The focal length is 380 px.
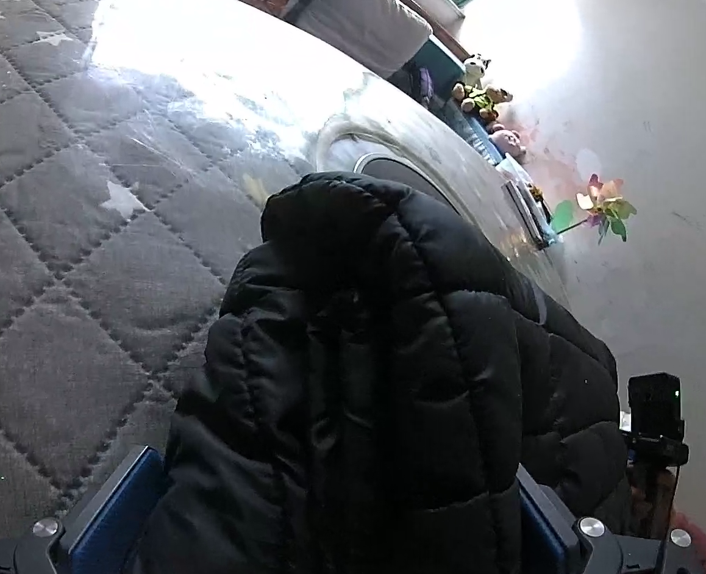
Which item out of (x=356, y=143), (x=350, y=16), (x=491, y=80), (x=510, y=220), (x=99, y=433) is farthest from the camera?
(x=491, y=80)

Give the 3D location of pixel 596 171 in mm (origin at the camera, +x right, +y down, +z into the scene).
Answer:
(1372, -691, 1729)

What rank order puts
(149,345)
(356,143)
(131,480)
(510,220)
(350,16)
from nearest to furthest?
(131,480), (149,345), (356,143), (510,220), (350,16)

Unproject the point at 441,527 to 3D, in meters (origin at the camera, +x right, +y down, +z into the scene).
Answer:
(0.024, 0.060, 0.080)

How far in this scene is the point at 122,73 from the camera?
0.209 metres

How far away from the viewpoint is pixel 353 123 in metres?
0.422

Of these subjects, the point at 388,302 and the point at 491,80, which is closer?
the point at 388,302

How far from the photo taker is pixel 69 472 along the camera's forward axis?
0.098m

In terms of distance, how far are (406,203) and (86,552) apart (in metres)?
0.133

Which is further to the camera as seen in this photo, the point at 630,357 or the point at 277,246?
the point at 630,357

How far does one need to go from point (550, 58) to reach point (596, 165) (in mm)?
860

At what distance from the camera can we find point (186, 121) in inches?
9.13

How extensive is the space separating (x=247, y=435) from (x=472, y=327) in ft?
0.242

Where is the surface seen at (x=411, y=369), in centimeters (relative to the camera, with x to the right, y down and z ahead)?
(1.6, 2.2, 9.9)

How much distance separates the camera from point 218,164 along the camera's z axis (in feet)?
0.763

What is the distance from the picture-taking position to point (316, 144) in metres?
0.336

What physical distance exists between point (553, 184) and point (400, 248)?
2.231 m

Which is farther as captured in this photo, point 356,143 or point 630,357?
point 630,357

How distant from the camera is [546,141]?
1.963 m

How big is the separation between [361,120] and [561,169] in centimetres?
194.8

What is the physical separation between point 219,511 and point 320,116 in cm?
37.8

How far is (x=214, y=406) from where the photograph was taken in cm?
11.2

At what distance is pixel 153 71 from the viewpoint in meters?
0.233
